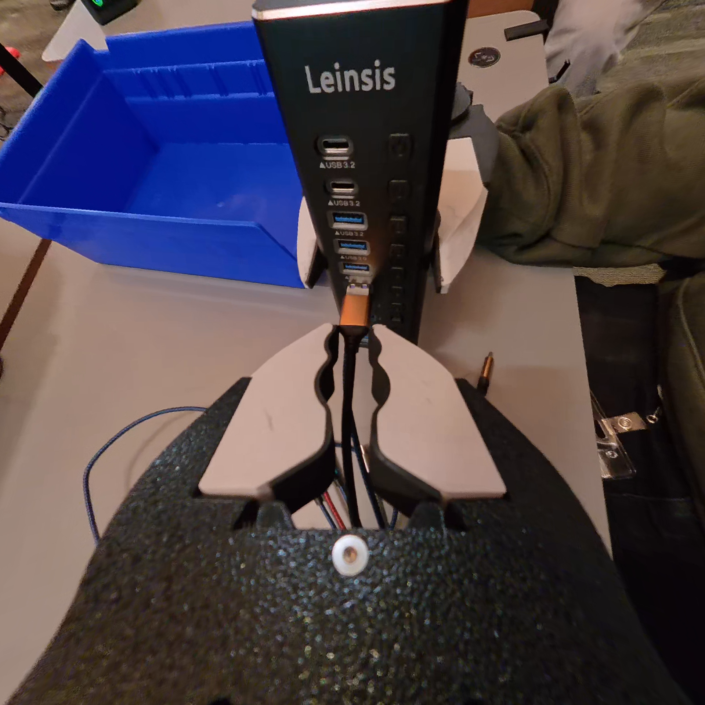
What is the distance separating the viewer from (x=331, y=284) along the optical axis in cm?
15.2

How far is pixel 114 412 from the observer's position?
28.2 centimetres

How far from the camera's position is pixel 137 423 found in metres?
0.27

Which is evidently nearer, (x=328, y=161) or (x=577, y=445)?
(x=328, y=161)

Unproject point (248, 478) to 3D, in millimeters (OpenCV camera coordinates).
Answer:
(-23, 28, 65)

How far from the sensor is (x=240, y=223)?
0.19 metres

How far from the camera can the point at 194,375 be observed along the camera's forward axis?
11.04 inches

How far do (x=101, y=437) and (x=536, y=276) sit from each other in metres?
0.42

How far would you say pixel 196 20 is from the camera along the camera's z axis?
448 mm

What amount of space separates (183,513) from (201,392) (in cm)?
24.0

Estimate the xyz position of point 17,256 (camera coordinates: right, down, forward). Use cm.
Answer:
(-42.5, -12.2, 37.5)

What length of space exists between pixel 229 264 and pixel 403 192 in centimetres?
20.8

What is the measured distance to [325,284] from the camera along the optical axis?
28.7 cm

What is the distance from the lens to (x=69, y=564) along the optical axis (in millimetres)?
244

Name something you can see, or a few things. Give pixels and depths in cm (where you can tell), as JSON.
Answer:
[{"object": "blue braided cable", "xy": [114, 438]}, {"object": "tall black USB hub", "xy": [366, 152], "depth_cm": 9.4}, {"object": "orange USB plug", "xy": [355, 309], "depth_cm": 13.9}, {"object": "blue bin", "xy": [133, 172], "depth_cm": 37.0}, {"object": "green sleeve", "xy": [591, 183], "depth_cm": 20.9}]

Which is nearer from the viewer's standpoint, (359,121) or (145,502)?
(145,502)

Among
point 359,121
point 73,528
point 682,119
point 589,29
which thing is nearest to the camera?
point 359,121

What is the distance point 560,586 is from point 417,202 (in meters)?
0.11
